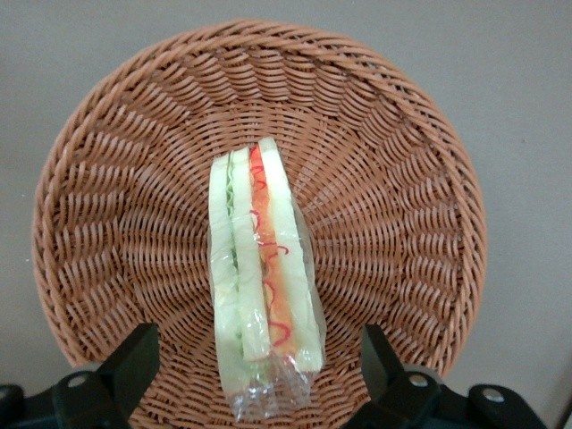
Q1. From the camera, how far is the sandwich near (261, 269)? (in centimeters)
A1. Roughly 17.0 centimeters from the viewpoint.

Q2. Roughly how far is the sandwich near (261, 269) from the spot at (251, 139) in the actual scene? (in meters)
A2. ~0.118 meters

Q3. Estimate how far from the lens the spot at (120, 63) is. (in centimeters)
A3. I'd say 26.0 centimeters.

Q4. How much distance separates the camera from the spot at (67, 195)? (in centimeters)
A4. The camera is 22.6 centimeters from the spot at (67, 195).

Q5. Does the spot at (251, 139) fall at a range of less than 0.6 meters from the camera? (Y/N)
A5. Y

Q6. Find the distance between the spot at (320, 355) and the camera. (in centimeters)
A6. I'd estimate 15.6 centimeters.

